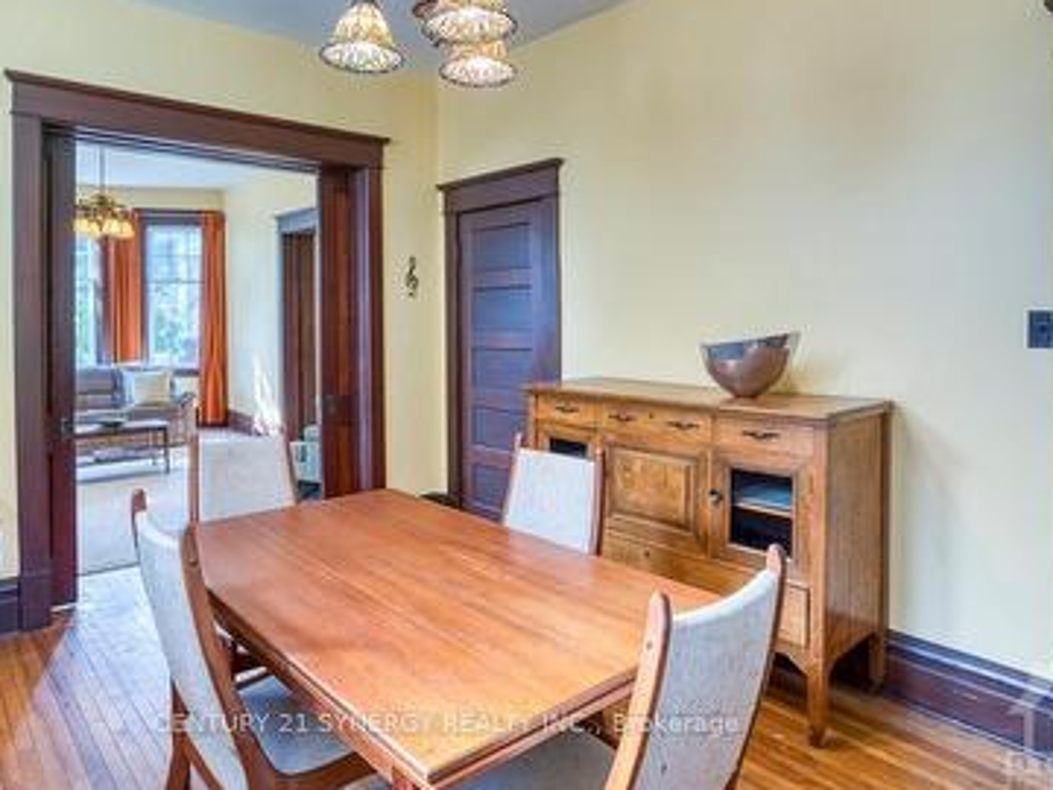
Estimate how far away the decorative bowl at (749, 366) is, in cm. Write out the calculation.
Opposite edges: (701, 355), (797, 342)
Actual span ≈ 35.2 cm
Apparent span = sqrt((797 - 701)^2 + (355 - 342)^2) = 97 px
Focal length ≈ 730 px
Distance from the camera = focal length * actual span / apparent span = 730 * 35.2 / 97 = 264.9 cm
